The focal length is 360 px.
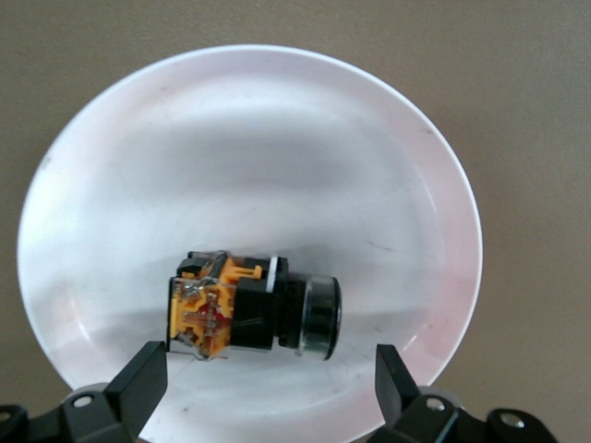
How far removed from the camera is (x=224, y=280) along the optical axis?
0.137m

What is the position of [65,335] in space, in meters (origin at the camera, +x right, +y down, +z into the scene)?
(-0.097, 0.047, 0.148)

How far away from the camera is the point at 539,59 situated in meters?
0.146

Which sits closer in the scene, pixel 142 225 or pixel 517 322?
pixel 142 225

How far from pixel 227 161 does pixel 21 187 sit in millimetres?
86

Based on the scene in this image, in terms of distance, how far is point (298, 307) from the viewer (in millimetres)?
144

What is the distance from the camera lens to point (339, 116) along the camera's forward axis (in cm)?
13.9

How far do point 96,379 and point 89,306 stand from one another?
0.033 metres

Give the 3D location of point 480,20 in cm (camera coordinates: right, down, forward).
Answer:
(7.2, -8.0, 14.0)

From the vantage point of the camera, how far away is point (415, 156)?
14.3 centimetres

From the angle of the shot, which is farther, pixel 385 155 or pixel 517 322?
pixel 517 322

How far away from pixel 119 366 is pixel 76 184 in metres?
0.086

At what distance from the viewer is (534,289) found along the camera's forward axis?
0.587 feet

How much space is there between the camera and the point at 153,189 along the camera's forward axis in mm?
147

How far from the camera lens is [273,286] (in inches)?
5.48

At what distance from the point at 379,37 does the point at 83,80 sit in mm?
116

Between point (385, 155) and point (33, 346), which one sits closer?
point (385, 155)

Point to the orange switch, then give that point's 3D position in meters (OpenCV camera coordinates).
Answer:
(249, 305), at (-0.018, 0.031, 0.135)
